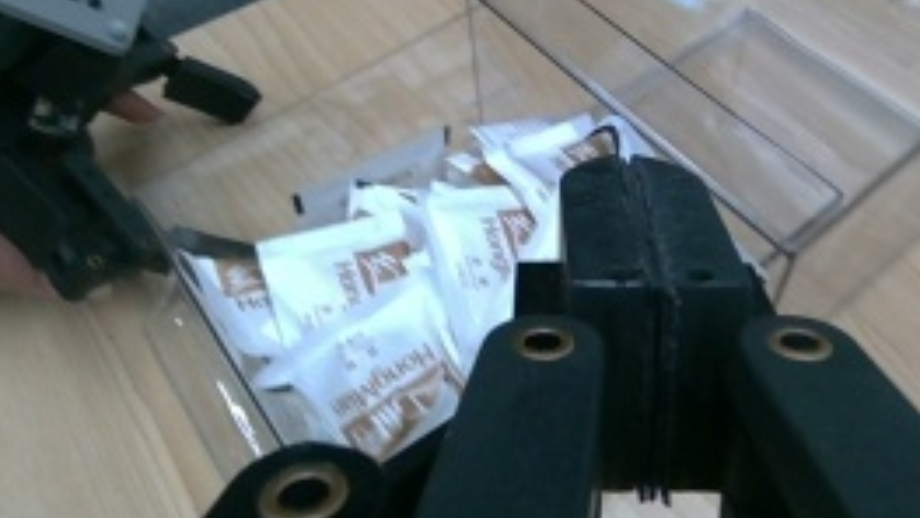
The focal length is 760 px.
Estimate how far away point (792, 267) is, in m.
0.21
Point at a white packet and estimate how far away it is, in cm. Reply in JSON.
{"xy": [376, 376], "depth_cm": 22.9}
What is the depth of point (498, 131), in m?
0.31
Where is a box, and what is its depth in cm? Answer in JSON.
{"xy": [792, 12], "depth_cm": 41.9}
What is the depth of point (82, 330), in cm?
31.1
